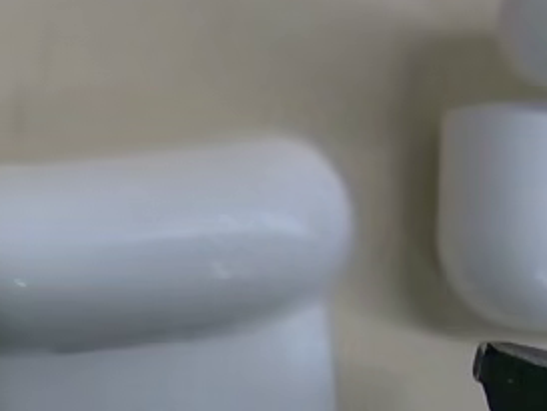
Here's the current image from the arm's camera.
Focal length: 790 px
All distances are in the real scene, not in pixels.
Length of the straight line joining the point at (x=101, y=195) and the point at (x=307, y=217)? Tell me briefly.
=> 2.3 cm or so.
What's the depth of the point at (x=487, y=179) in this frame? Tell me briefly.
=> Maybe 10.7 cm.
Quick one: depth of the point at (x=19, y=117)? Tell me briefly.
=> 11.4 cm, roughly.
If I'm looking through this camera, how far away is the point at (x=101, y=195)? Tell me briefly.
=> Roughly 8.7 cm from the viewpoint.
How far does the point at (x=307, y=217) lie from the point of view of this shot? Tell me briefly.
=> I'd say 9.2 cm.
Can you tell how far the point at (x=325, y=209) is from the camera? Tell me briefly.
=> Its depth is about 9.4 cm.
